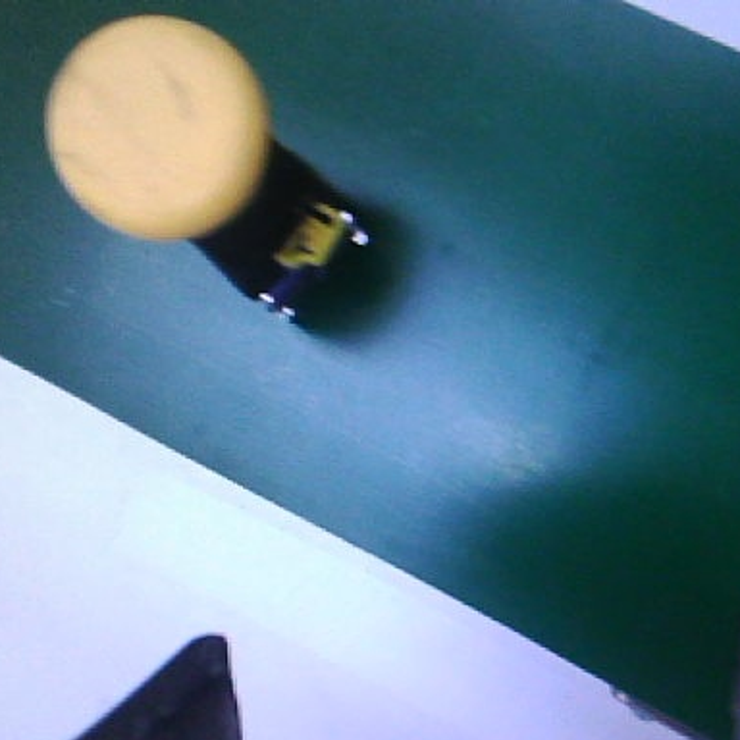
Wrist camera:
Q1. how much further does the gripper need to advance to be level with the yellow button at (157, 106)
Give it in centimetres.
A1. 1.4cm forward.

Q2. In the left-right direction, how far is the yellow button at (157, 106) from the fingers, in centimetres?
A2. About 3.9cm to the left.

